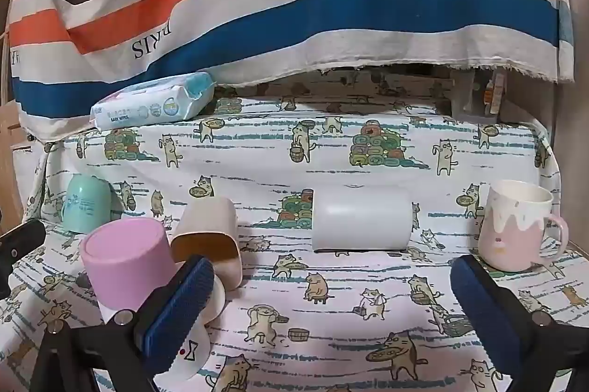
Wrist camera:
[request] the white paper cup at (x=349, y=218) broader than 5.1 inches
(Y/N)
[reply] N
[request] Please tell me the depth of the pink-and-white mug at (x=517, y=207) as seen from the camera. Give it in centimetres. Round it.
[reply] Its depth is about 25 centimetres.
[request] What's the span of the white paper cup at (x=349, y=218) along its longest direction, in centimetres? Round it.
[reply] Roughly 11 centimetres.
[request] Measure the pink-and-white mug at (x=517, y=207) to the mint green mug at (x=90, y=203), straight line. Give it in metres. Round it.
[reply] Close to 0.56 metres.
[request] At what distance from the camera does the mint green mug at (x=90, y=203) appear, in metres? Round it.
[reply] Around 0.32 metres.
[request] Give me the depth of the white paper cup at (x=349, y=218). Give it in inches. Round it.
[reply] It's about 12 inches away.
